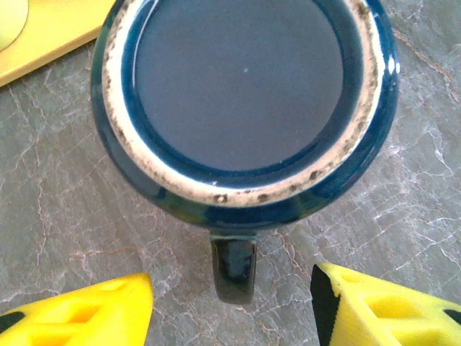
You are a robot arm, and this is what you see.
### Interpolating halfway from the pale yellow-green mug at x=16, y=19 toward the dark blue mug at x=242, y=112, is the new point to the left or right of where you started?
right

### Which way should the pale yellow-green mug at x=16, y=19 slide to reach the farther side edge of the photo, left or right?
right

